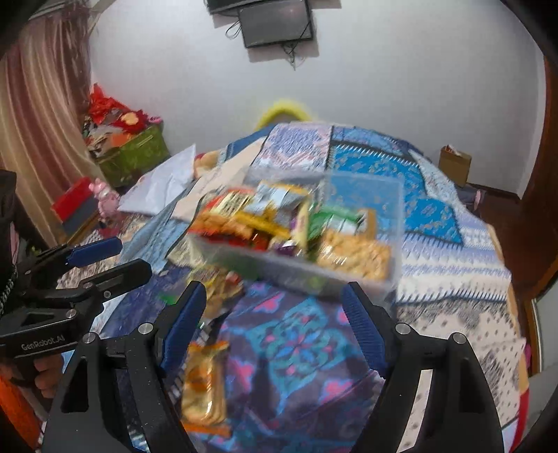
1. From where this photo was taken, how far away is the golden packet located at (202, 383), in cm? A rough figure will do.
Close to 16 cm.
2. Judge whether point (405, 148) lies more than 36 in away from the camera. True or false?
False.
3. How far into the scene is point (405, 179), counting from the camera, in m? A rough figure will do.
Point (405, 179) sits about 0.39 m away.
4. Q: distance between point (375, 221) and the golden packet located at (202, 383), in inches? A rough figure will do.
About 11 in, straight-line.
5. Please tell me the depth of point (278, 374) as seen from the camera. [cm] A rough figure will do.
Roughly 18 cm.
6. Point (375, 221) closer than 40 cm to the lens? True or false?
True.
